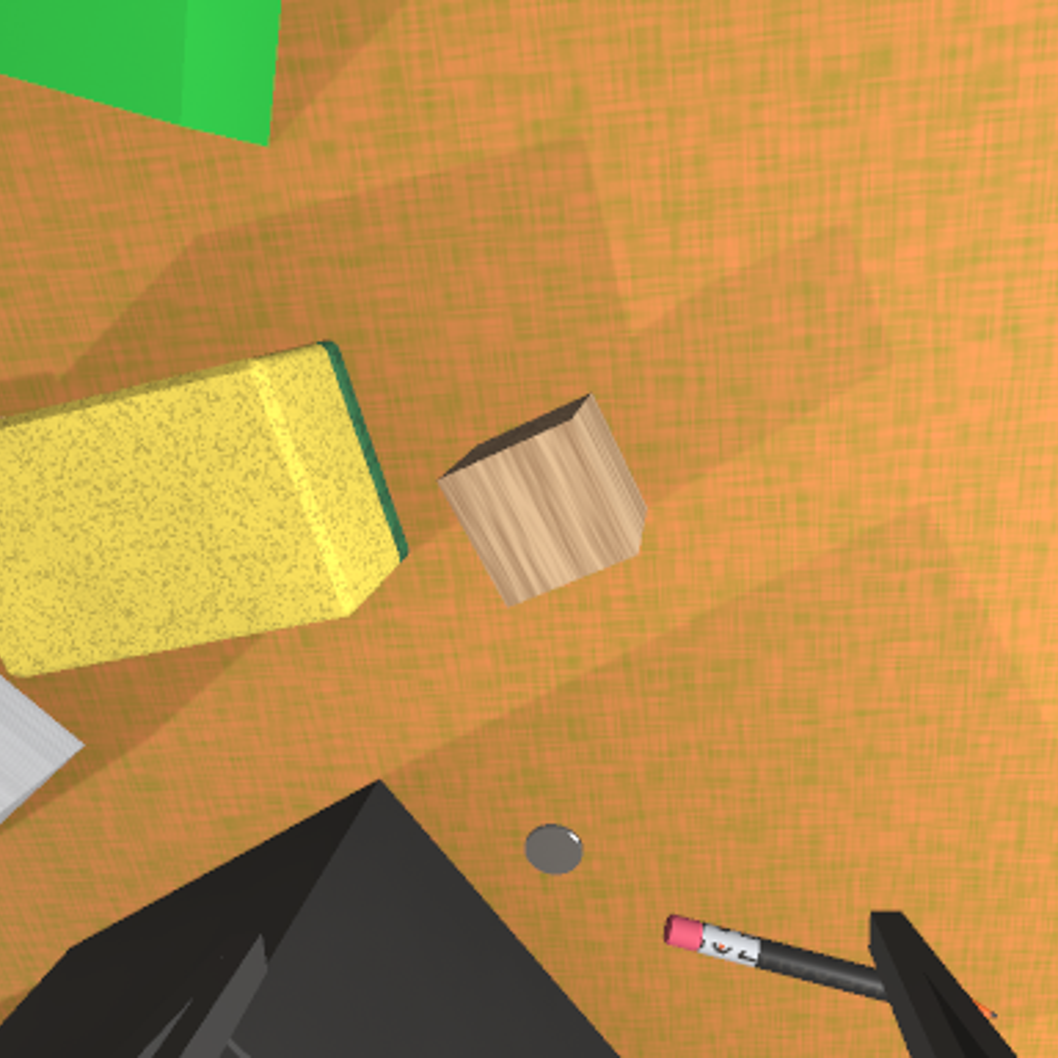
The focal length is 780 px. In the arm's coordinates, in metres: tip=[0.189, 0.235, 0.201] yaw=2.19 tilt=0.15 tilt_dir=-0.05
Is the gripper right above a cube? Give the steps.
Cube: pixel (546, 502)
Where the gripper would land: (636, 582)
Gap right in the image: about -0.016 m
Gap up in the image: about 0.033 m
Image right, in the arm's axes = (cos(yaw), sin(yaw)) = (cos(2.19), sin(2.19)) = (-0.580, 0.814)
Image up, in the arm's axes = (-sin(yaw), cos(yaw)) = (-0.814, -0.580)
Move = gap right * image right + gap up * image up = -0.016 * (-0.580, 0.814) + 0.033 * (-0.814, -0.580) = (-0.018, -0.032) m
Goal = tip + move = (0.189, 0.235) + (-0.018, -0.032) = (0.171, 0.203) m
Length of the move = sqrt((-0.018)^2 + (-0.032)^2) = 0.037 m
Lined up (within 0.02 m)? 0.037 >= 0.02, so no
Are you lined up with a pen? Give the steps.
Pen: pixel (778, 957)
Where the gripper would land: (636, 582)
Gap right in the image: about 0.042 m
Gap up in the image: about -0.124 m
Image right, in the arm's axes = (cos(yaw), sin(yaw)) = (cos(2.19), sin(2.19)) = (-0.580, 0.814)
Image up, in the arm's axes = (-sin(yaw), cos(yaw)) = (-0.814, -0.580)
Move = gap right * image right + gap up * image up = 0.042 * (-0.580, 0.814) + (-0.124) * (-0.814, -0.580) = (0.077, 0.106) m
Goal = tip + move = (0.189, 0.235) + (0.077, 0.106) = (0.266, 0.341) m
Length of the move = sqrt(0.077^2 + 0.106^2) = 0.131 m
Lined up (within 0.02 m)? 0.131 >= 0.02, so no
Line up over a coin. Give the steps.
Coin: pixel (555, 849)
Where the gripper would land: (636, 582)
Gap right in the image: about -0.027 m
Gap up in the image: about -0.090 m
Image right, in the arm's axes = (cos(yaw), sin(yaw)) = (cos(2.19), sin(2.19)) = (-0.580, 0.814)
Image up, in the arm's axes = (-sin(yaw), cos(yaw)) = (-0.814, -0.580)
Move = gap right * image right + gap up * image up = -0.027 * (-0.580, 0.814) + (-0.090) * (-0.814, -0.580) = (0.089, 0.030) m
Goal = tip + move = (0.189, 0.235) + (0.089, 0.030) = (0.278, 0.265) m
Length of the move = sqrt(0.089^2 + 0.030^2) = 0.094 m
Already lined up (within 0.02 m)? 0.094 >= 0.02, so no
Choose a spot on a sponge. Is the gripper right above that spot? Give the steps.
Sponge: pixel (169, 513)
Where the gripper would land: (636, 582)
Gap right in the image: about -0.099 m
Gap up in the image: about 0.032 m
Image right, in the arm's axes = (cos(yaw), sin(yaw)) = (cos(2.19), sin(2.19)) = (-0.580, 0.814)
Image up, in the arm's axes = (-sin(yaw), cos(yaw)) = (-0.814, -0.580)
Move = gap right * image right + gap up * image up = -0.099 * (-0.580, 0.814) + 0.032 * (-0.814, -0.580) = (0.031, -0.099) m
Goal = tip + move = (0.189, 0.235) + (0.031, -0.099) = (0.220, 0.136) m
Length of the move = sqrt(0.031^2 + (-0.099)^2) = 0.104 m
Lined up (within 0.02 m)? 0.104 >= 0.02, so no
